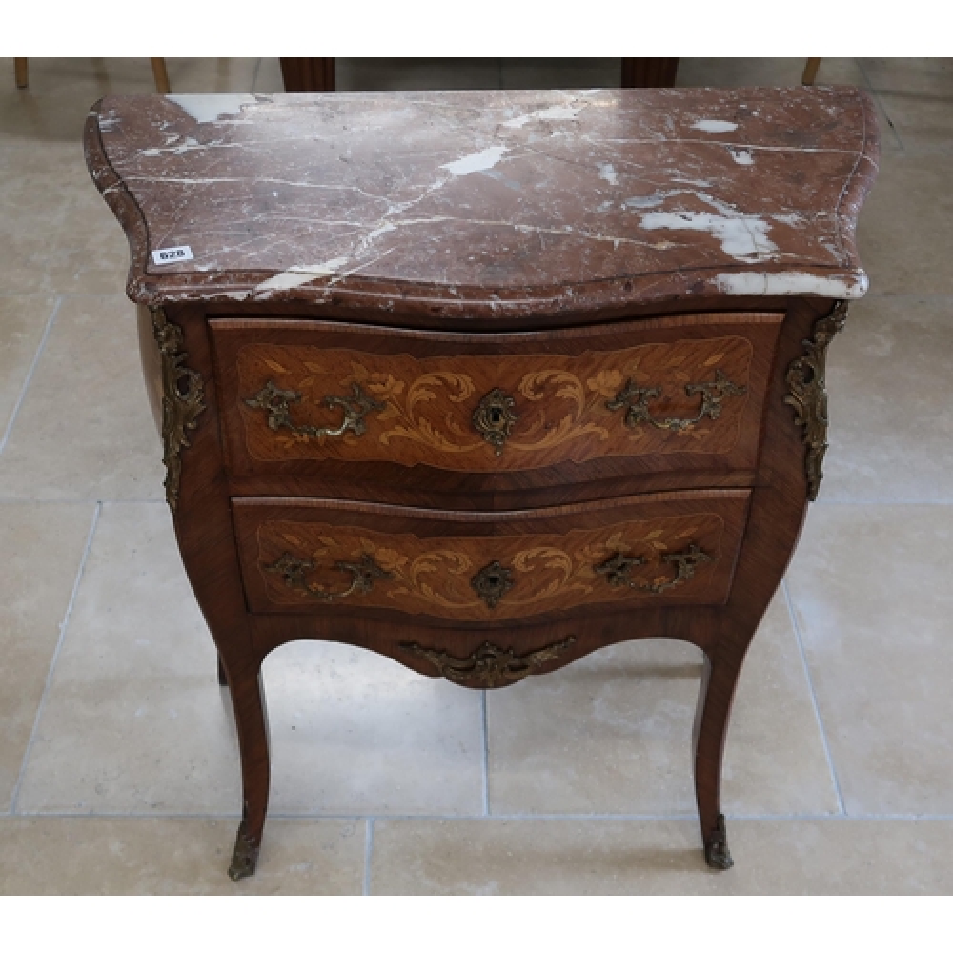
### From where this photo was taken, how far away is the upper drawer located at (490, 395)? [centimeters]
178.2

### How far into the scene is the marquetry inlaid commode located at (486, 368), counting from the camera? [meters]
1.765

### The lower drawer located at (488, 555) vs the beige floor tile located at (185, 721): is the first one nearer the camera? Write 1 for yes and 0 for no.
1

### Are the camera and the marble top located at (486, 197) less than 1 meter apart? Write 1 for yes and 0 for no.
0

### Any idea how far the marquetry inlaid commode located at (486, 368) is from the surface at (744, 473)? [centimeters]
30.5

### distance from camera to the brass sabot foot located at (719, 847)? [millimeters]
2309

